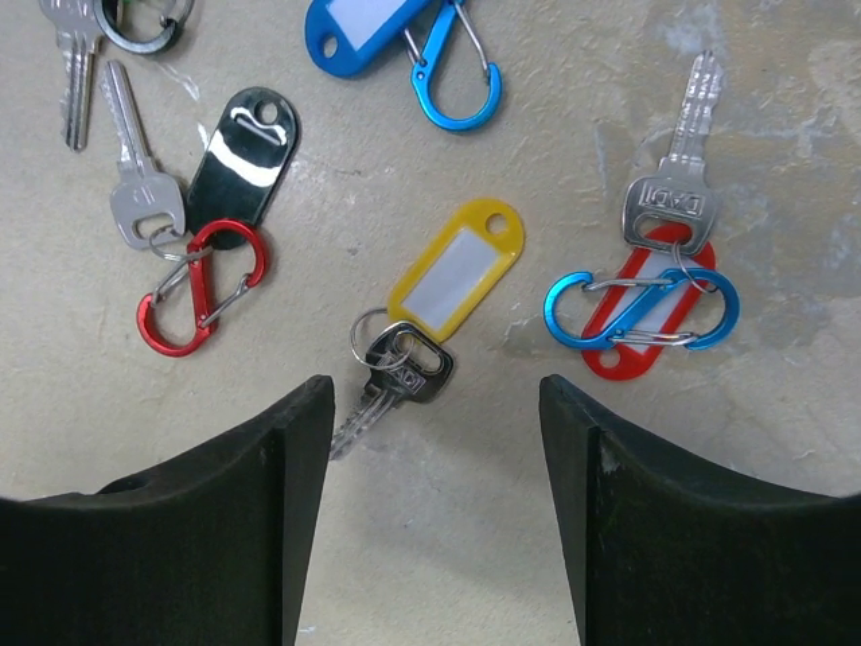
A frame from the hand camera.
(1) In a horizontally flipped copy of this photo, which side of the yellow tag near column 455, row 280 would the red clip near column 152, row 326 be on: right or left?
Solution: Right.
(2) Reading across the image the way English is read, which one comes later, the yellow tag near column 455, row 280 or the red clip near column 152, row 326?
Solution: The yellow tag.
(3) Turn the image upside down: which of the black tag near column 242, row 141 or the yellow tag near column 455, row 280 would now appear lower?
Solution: The black tag.
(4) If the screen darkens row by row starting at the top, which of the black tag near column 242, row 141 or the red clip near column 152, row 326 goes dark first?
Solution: The black tag.
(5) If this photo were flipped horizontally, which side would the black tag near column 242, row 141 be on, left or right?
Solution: Right.
